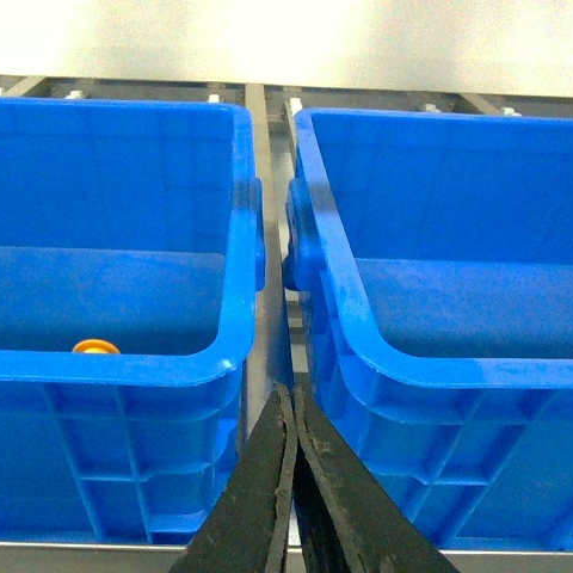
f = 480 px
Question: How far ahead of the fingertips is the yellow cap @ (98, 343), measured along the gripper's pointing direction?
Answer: 22.6 centimetres from the fingertips.

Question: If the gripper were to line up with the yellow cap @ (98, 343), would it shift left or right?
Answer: For the yellow cap @ (98, 343), it's left.

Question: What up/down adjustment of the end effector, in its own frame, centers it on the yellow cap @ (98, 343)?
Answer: It's 14.5 centimetres down in the gripper's frame.

